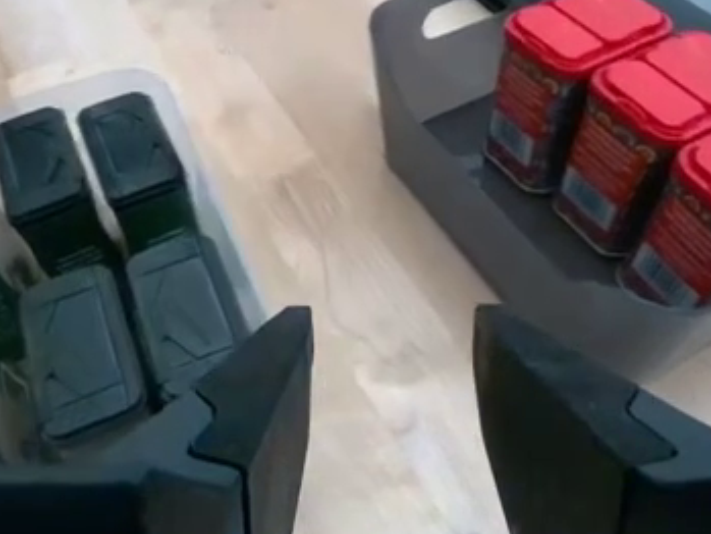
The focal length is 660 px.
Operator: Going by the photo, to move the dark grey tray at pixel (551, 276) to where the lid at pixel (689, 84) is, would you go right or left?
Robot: right
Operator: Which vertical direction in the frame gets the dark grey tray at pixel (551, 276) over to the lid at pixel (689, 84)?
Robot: up
